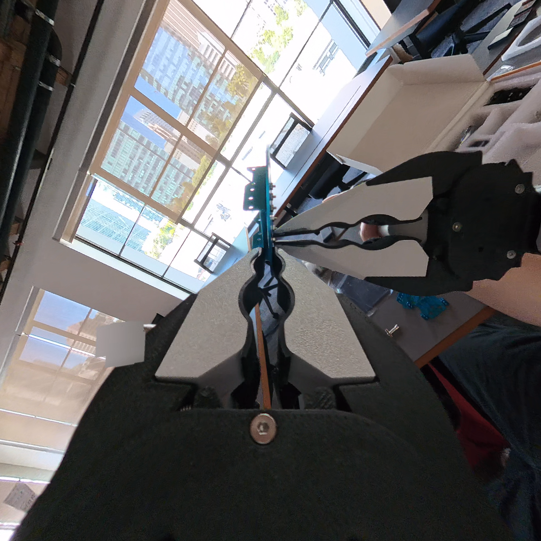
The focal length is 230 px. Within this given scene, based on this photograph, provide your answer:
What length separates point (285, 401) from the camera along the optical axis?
3.541 ft

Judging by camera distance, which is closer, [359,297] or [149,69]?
[359,297]

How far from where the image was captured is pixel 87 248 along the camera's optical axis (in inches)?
148.72

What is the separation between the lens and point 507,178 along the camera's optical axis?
13.8 centimetres

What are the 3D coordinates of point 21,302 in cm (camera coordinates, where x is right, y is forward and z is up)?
(-419.0, 382.4, -54.4)

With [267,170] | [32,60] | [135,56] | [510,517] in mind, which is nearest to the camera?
[267,170]

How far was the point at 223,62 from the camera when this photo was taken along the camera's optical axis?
3.027 meters

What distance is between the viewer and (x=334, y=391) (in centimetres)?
6.2

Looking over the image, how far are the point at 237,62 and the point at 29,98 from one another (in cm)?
234.9

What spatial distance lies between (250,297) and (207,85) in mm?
4032

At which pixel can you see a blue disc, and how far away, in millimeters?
(267, 222), 120 millimeters

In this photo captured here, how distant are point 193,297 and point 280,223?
12.662 feet

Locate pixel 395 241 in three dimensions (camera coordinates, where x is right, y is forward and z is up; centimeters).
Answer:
(8.2, 14.8, 1.9)

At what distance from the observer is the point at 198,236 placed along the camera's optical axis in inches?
160.36

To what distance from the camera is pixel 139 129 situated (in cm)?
321.5

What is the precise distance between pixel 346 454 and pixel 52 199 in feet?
14.903

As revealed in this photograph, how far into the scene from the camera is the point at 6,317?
3899 millimetres

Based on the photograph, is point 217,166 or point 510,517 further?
point 217,166
